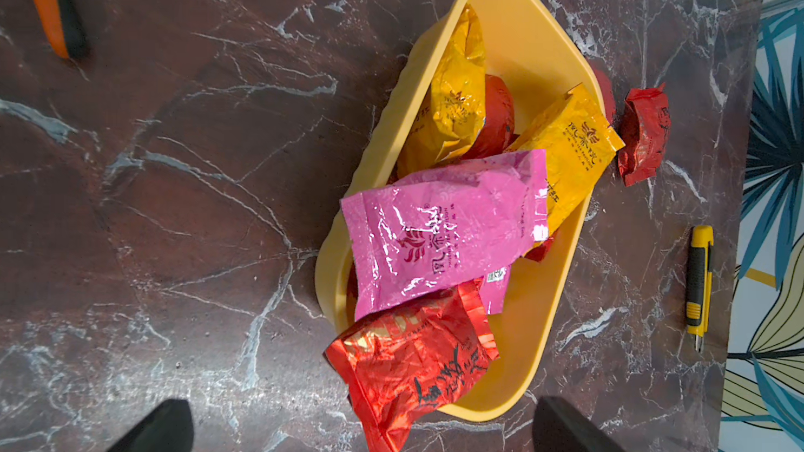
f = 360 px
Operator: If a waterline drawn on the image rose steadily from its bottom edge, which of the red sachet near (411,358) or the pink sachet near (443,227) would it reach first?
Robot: The red sachet
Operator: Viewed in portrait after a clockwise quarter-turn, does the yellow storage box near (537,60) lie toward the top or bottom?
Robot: Bottom
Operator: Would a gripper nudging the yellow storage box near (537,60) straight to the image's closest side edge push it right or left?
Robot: Right
